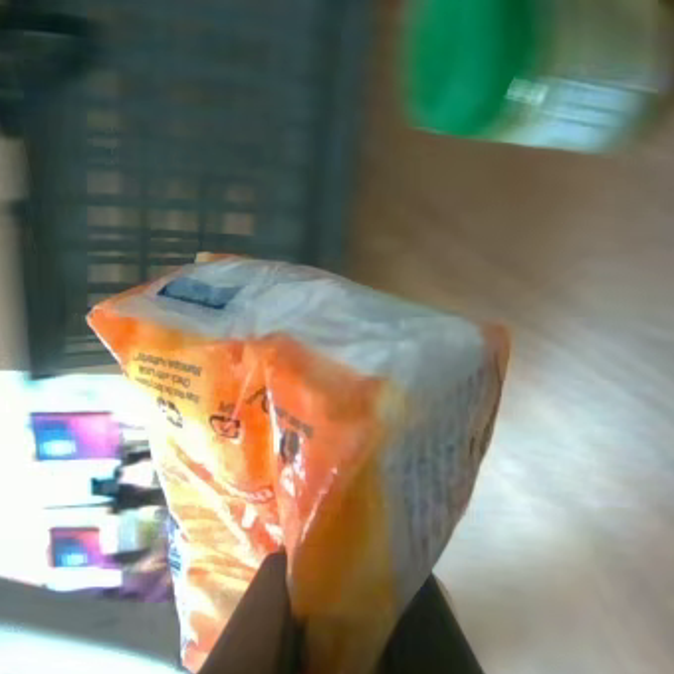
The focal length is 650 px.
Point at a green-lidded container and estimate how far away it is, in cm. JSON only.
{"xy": [532, 72], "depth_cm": 22.5}
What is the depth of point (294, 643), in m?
0.075
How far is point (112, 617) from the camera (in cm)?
45.5
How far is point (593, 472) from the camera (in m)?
0.295
